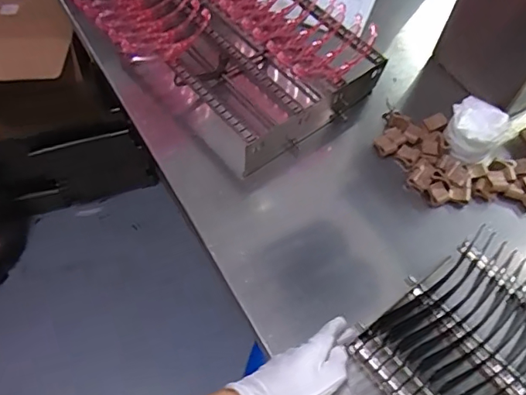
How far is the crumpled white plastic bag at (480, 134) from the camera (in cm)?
63.7
